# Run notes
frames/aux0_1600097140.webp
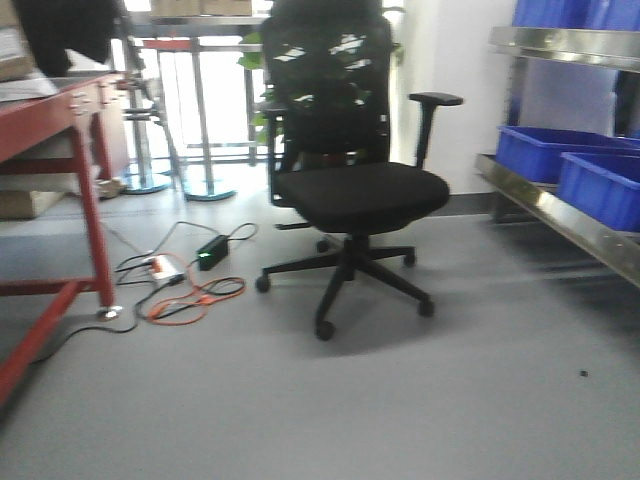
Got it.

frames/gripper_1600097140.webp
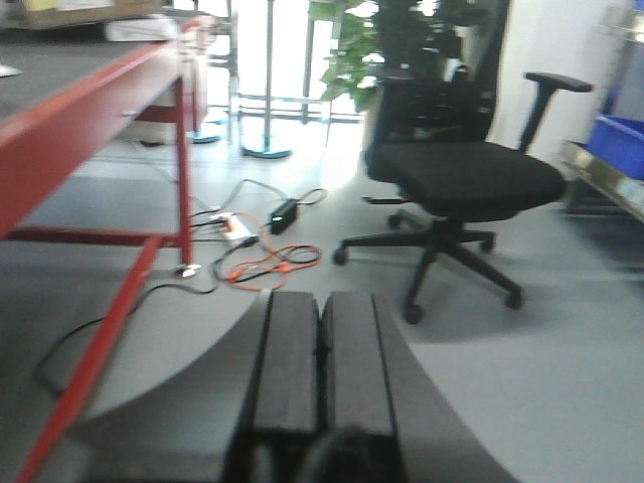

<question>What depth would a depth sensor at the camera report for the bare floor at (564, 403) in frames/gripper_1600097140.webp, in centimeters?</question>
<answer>126 centimeters</answer>
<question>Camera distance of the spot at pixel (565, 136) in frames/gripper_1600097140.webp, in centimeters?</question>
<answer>216 centimeters</answer>
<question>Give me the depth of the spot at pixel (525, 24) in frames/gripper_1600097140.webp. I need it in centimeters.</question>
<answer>206 centimeters</answer>
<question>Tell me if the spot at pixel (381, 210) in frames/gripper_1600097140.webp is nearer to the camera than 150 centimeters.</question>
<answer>No</answer>
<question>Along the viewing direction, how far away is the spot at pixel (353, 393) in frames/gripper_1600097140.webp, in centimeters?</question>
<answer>8 centimeters</answer>
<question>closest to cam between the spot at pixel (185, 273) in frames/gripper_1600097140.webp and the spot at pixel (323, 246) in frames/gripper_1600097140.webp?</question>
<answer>The spot at pixel (185, 273) in frames/gripper_1600097140.webp</answer>
